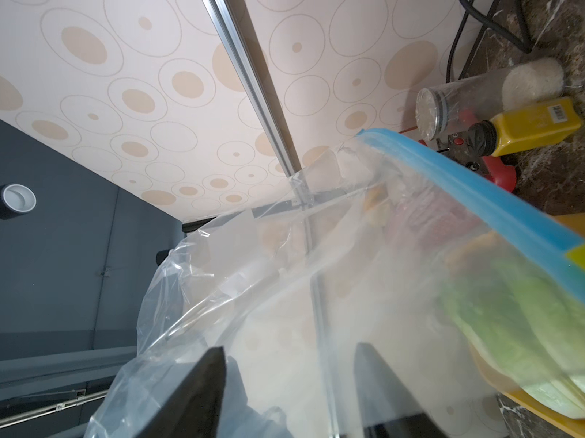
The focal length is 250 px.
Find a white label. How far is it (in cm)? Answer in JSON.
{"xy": [556, 110], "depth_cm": 29.6}
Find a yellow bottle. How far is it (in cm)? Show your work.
Position in the image: (531, 126)
Edge pixels: (520, 108), (529, 149)
Size in pixels = √((529 − 520)² + (149 − 108)²) = 42 px
Physical size ≈ 5.1 cm
Depth = focal length × physical size ÷ size in pixels = 250 × 5.1 ÷ 42 = 30.4 cm
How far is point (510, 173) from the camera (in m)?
0.390
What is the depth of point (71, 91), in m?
0.470
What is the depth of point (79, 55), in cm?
41.7
